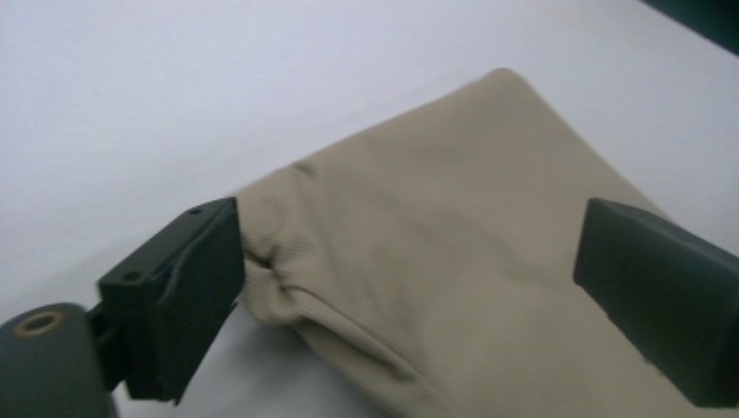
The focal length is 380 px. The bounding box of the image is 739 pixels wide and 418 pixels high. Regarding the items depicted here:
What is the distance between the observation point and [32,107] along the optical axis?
5.86 inches

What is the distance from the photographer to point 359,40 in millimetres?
227

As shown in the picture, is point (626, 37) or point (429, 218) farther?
point (626, 37)

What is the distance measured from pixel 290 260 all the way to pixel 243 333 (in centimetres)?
2.9

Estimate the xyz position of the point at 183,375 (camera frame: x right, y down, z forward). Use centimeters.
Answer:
(-3.4, 3.0, 6.9)

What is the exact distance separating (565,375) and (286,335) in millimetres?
98

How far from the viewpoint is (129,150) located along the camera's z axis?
0.148 meters

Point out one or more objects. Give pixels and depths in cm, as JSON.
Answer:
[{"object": "beige garment", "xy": [436, 262], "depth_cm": 13.9}]

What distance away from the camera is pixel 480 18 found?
0.278 m

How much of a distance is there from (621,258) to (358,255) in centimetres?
7.5

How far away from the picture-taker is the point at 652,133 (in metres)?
0.246

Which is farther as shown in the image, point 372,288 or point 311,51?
point 311,51

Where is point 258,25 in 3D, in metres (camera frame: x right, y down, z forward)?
(-0.063, -0.104, 0.213)

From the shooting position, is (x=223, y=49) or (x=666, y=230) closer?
(x=666, y=230)

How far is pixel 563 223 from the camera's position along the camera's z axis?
17.4 cm

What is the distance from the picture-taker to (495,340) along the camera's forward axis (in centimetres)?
13.3

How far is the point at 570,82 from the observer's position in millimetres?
258

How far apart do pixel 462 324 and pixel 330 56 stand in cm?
15.9
